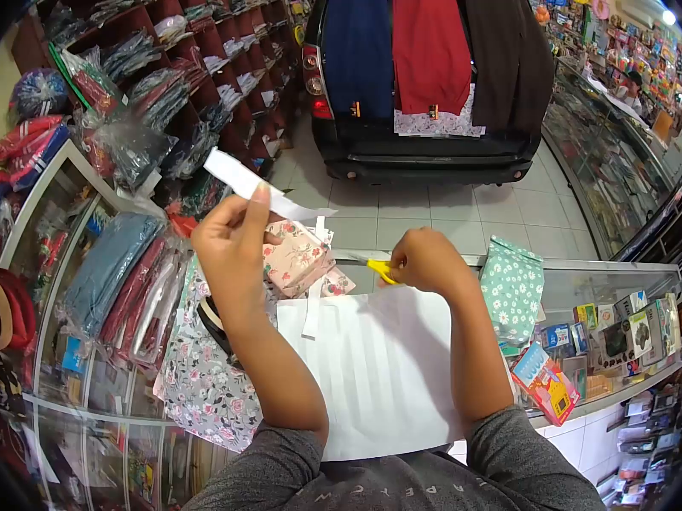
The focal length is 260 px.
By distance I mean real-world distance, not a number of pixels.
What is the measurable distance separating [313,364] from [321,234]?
0.943 ft

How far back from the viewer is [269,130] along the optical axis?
1.92 m

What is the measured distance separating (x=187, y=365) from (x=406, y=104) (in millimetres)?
1279

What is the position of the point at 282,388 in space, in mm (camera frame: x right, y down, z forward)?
(-73, 166, 292)

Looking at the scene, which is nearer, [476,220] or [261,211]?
[261,211]

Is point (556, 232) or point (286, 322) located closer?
point (286, 322)

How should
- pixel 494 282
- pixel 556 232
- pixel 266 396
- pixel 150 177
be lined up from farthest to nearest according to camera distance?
pixel 556 232, pixel 150 177, pixel 494 282, pixel 266 396

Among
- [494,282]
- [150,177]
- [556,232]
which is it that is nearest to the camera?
[494,282]

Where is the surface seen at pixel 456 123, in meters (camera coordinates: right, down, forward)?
(0.603, -0.688, 1.141)

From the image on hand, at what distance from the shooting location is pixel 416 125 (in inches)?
46.87

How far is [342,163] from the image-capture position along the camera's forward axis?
1476mm

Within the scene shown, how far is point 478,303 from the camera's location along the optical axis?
0.28m

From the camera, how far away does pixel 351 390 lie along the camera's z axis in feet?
1.39

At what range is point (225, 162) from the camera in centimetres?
24.0

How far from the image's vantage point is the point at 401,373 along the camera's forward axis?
426 millimetres

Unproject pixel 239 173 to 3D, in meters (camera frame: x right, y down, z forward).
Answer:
(-0.101, -0.081, 0.236)

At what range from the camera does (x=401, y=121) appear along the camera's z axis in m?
1.18

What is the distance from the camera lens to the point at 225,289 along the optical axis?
23.1 cm

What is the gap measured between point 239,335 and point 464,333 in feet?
0.87

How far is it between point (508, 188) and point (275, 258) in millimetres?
2086

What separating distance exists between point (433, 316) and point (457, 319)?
0.17 metres

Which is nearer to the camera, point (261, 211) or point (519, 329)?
point (261, 211)

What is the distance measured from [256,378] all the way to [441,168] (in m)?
1.47
